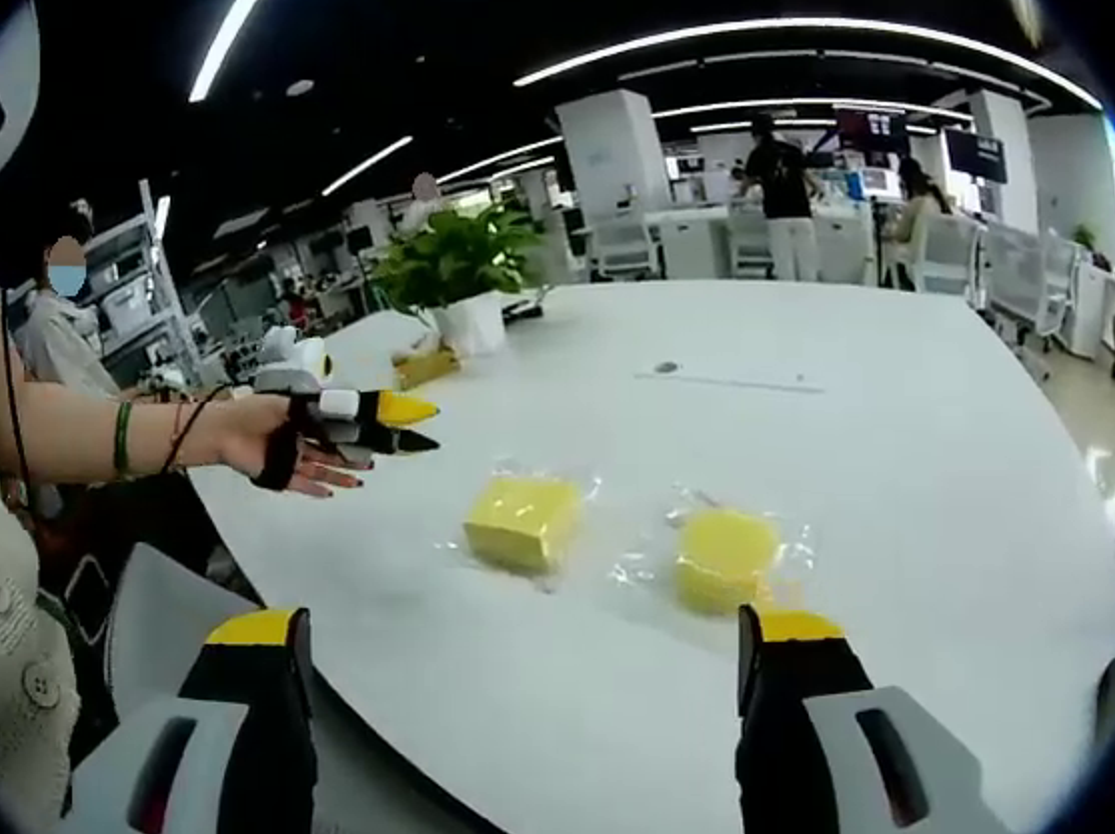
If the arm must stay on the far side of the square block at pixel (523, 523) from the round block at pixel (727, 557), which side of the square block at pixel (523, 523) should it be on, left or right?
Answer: left
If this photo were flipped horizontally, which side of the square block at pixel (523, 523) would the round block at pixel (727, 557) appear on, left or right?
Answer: left
